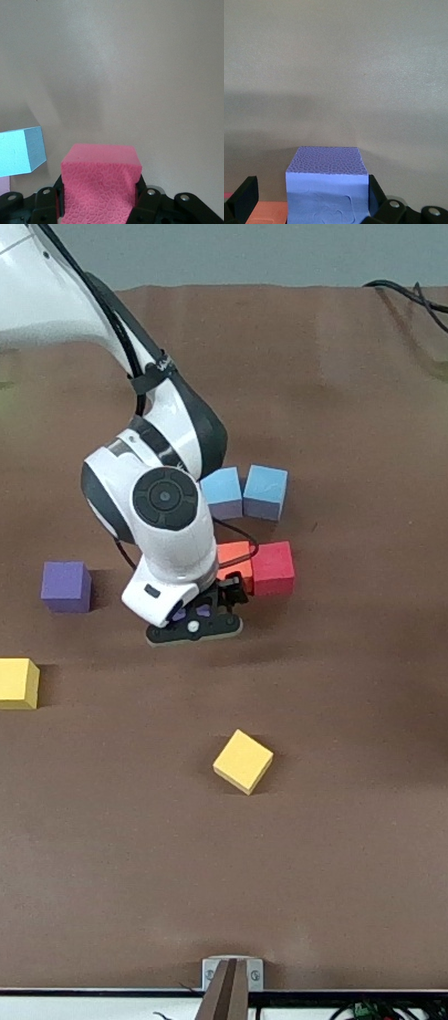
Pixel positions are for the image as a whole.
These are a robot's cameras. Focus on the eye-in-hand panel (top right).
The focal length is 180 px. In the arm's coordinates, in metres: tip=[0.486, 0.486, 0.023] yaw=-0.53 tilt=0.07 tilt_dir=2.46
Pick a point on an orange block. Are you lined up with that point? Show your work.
Orange block: pixel (268, 213)
Going straight down, the gripper lands at: (311, 178)
Offset right in the image ≈ -0.046 m
Offset up in the image ≈ -0.046 m
Image right, in the arm's axes = (cos(yaw), sin(yaw)) = (cos(-0.53), sin(-0.53)) = (0.863, -0.506)
Image up, in the arm's axes = (-sin(yaw), cos(yaw)) = (0.506, 0.863)
Move = offset right × image right + offset up × image up = -0.046 × (0.863, -0.506) + (-0.046) × (0.506, 0.863) = (-0.063, -0.016) m
Goal = tip + move = (0.486, 0.486) + (-0.063, -0.016) = (0.423, 0.470) m
Length of the move = √((-0.063)² + (-0.016)²) = 0.065 m
Lined up (within 0.02 m)? 0.065 ≥ 0.02, so no
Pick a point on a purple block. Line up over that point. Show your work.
Purple block: pixel (327, 187)
Going straight down, the gripper lands at: (311, 178)
Offset right in the image ≈ 0.016 m
Offset up in the image ≈ 0.010 m (as if seen from straight overhead; perspective puts the point's pixel below the landing spot)
Image right, in the arm's axes = (cos(yaw), sin(yaw)) = (cos(-0.53), sin(-0.53)) = (0.863, -0.506)
Image up, in the arm's axes = (-sin(yaw), cos(yaw)) = (0.506, 0.863)
Move = offset right × image right + offset up × image up = 0.016 × (0.863, -0.506) + 0.010 × (0.506, 0.863) = (0.019, 0.001) m
Goal = tip + move = (0.486, 0.486) + (0.019, 0.001) = (0.505, 0.487) m
Length of the move = √(0.019² + 0.001²) = 0.019 m
Lined up before moving (within 0.02 m)? 0.019 < 0.02, so yes
